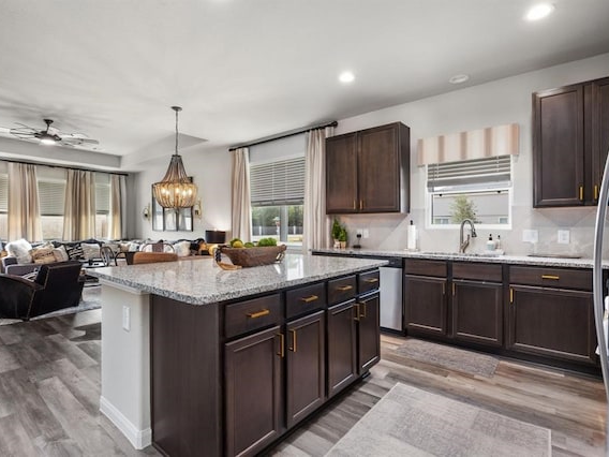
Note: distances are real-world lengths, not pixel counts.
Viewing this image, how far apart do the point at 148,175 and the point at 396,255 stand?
7.45 m

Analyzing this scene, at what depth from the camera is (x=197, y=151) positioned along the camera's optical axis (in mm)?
7041

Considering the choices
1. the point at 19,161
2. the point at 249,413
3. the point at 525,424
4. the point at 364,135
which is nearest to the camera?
the point at 249,413

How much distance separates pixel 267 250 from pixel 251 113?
110 inches

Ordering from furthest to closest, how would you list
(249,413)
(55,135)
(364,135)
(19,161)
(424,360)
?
1. (19,161)
2. (55,135)
3. (364,135)
4. (424,360)
5. (249,413)

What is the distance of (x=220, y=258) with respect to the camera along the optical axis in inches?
98.2

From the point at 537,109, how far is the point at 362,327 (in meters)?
2.58

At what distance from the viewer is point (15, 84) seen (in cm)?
368

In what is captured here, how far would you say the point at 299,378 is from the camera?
1989 mm

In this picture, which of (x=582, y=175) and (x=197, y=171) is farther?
(x=197, y=171)

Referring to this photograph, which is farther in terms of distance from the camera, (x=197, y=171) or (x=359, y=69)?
(x=197, y=171)

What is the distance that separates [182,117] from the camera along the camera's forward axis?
16.1ft

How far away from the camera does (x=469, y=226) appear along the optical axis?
394cm

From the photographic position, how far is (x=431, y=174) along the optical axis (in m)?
4.23

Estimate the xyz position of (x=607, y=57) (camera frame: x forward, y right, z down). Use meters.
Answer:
(3.20, 2.74, -1.55)

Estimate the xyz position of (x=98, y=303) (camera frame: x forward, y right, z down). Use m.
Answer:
(5.26, -3.23, 1.17)

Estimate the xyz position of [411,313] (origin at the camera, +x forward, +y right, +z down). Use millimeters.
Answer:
(3738, 1146, 919)

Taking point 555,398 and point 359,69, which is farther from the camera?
point 359,69

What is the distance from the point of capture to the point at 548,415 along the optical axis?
90.6 inches

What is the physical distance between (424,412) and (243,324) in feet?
4.90

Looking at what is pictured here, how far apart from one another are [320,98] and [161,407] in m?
3.58

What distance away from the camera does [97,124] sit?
18.1 feet

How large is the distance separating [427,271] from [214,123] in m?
3.63
